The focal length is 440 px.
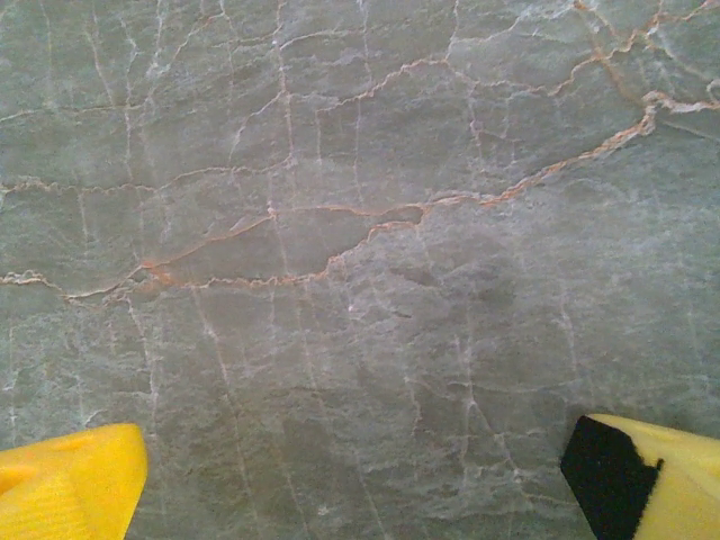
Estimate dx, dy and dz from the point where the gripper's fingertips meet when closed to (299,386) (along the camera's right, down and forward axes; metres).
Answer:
(-0.014, -0.007, 0.011)

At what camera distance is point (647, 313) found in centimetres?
9.1

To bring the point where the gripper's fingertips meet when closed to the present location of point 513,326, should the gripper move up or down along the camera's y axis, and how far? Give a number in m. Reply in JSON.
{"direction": "up", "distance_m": 0.023}

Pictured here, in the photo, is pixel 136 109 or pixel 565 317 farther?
pixel 136 109

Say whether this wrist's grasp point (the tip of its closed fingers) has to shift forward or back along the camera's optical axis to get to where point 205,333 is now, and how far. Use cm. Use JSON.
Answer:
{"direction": "forward", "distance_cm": 1.8}

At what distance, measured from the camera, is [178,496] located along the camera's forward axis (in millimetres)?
109

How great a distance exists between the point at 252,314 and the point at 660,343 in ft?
0.296

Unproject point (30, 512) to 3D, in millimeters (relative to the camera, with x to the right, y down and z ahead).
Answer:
(-46, 35, 63)

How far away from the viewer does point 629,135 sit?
3.75 inches

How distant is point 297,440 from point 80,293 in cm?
7.2

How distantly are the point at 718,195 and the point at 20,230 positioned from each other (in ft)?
0.573

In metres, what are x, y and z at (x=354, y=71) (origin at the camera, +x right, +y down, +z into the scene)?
(0.000, -0.050, 0.109)

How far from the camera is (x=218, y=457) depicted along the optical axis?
0.107 metres

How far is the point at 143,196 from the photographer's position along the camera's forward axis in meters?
0.119

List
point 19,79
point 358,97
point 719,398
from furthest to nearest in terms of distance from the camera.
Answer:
1. point 19,79
2. point 358,97
3. point 719,398

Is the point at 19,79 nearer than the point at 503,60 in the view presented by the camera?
No

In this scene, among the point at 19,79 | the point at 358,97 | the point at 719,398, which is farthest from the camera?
the point at 19,79

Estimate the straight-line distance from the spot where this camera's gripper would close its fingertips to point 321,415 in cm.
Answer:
1.3

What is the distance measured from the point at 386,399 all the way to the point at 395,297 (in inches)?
0.92

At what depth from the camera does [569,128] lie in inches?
3.85

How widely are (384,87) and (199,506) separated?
4.41 inches

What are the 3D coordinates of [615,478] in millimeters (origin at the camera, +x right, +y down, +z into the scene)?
(48, 38, 81)

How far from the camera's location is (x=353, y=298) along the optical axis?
0.342 feet

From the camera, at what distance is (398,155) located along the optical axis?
10.5cm

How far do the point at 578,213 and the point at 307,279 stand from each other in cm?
6.3

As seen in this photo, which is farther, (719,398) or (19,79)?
(19,79)

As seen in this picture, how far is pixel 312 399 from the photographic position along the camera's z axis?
0.104m
